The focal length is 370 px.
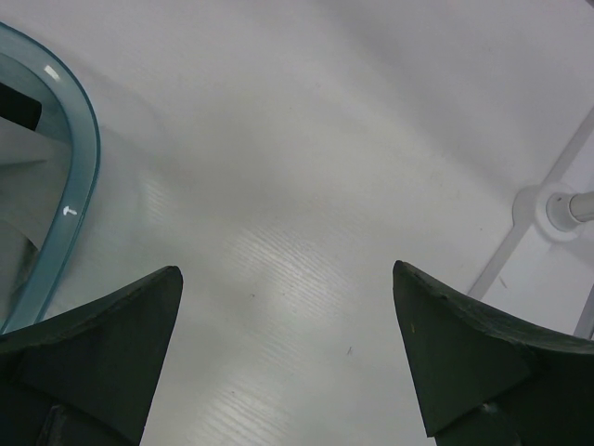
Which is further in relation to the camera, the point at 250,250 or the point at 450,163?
the point at 450,163

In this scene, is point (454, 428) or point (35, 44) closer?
point (454, 428)

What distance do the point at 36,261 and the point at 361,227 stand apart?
22.3 centimetres

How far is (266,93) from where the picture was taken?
0.986ft

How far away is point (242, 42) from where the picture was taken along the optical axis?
11.83 inches

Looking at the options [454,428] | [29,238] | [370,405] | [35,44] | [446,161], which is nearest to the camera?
[454,428]

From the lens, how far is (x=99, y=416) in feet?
0.289

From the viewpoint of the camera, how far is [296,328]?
28.6 centimetres

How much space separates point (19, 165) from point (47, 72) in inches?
2.13

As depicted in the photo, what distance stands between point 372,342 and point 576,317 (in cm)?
21.5

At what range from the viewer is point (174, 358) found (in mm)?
263

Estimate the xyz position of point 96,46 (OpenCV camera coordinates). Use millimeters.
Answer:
(-152, -134, 273)

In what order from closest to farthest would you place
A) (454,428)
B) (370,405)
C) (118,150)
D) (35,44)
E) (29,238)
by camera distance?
1. (454,428)
2. (35,44)
3. (29,238)
4. (118,150)
5. (370,405)

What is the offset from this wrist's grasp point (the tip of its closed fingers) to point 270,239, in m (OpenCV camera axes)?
(-0.017, -0.009, 0.139)

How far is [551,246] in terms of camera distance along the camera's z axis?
33.2 cm

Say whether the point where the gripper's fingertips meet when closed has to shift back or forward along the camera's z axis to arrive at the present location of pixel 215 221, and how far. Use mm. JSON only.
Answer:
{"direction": "forward", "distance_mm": 131}

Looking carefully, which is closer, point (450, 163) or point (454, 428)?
point (454, 428)

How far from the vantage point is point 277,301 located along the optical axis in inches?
11.20

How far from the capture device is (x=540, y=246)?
0.326 metres

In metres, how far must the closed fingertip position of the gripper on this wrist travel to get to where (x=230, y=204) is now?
0.147

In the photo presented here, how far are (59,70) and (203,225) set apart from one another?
0.427 ft

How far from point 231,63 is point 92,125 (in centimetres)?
13.8

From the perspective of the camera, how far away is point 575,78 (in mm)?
383

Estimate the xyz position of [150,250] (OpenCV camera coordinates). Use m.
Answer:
(-0.108, 0.018, 0.267)

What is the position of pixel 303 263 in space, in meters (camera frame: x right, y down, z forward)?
(0.004, 0.030, 0.293)

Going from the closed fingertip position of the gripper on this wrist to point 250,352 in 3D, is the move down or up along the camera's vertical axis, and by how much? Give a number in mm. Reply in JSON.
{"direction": "down", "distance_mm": 76}

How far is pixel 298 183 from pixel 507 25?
28.0 cm
